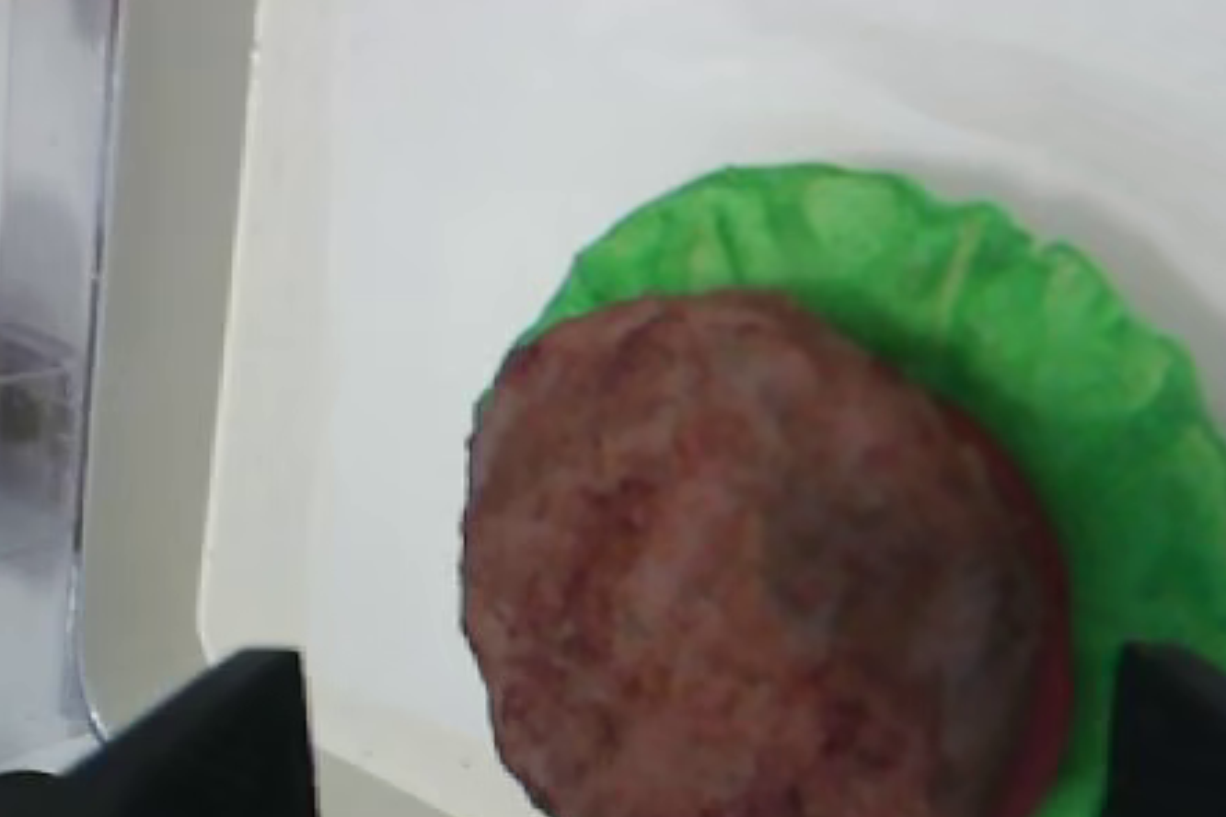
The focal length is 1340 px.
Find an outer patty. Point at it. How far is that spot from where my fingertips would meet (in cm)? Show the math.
Where the fingertips would meet: at (707, 733), depth ≈ 12.2 cm
Outer patty: at (755, 597), depth ≈ 16.3 cm
Forward = object depth − fingertip depth = 16.3 − 12.2 = 4.1 cm
Right of the fingertips ≈ 0.6 cm
Down from the fingertips ≈ -0.8 cm
Total distance = √(forward² + right² + down²) = √(4.1² + 0.6² + (-0.8)²) = 4.2 cm
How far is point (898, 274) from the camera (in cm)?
18.3
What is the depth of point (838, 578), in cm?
16.1
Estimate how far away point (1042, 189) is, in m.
0.195
